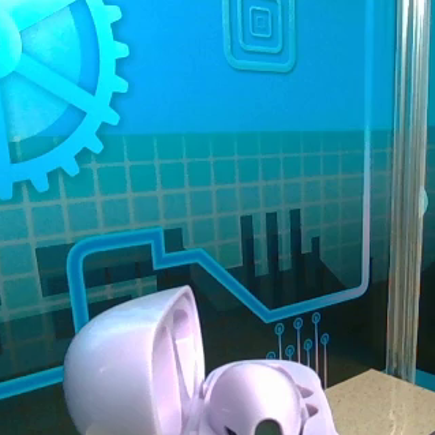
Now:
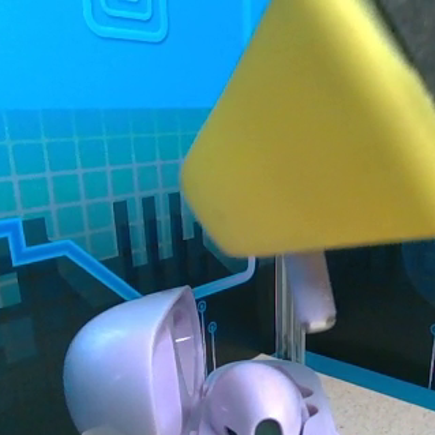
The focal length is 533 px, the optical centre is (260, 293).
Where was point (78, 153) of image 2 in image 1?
[213, 171]
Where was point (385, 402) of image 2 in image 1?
out of view
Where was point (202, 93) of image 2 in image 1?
[324, 117]
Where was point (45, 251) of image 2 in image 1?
[181, 258]
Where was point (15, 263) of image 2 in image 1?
[155, 267]
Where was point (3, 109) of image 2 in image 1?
[154, 134]
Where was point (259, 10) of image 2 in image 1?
[381, 39]
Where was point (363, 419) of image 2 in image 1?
out of view
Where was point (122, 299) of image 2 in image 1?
[243, 305]
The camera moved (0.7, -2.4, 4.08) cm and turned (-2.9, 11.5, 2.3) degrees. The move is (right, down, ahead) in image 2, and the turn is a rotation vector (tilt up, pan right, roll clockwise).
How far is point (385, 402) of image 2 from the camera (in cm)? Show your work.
Match in image 1: out of view, so can't triangulate
Estimated depth: about 75.6 cm
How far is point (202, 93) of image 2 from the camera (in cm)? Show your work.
Match in image 1: (324, 117)
Lens distortion: small
Corrected for the turn = (324, 117) rotated by (2.9, -11.5, -2.3) degrees = (209, 87)
Shift in x = 209 - 202 = 7 px, too small to triangulate
Estimated depth: about 71.1 cm
